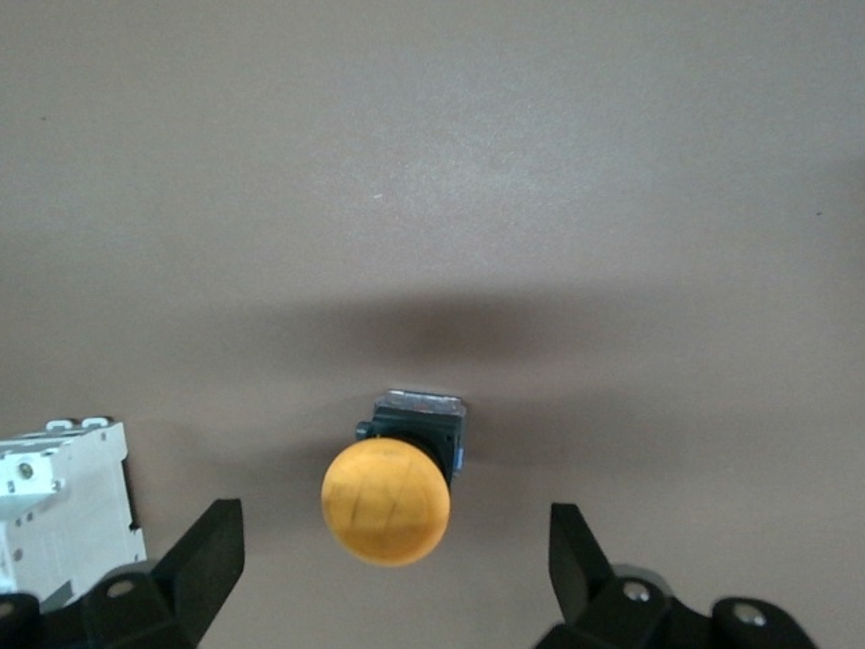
pre-approach end effector alignment for the yellow cap at <385, 499>	Left 0cm, up 1cm.
the yellow cap at <385, 499> range from camera	15cm.
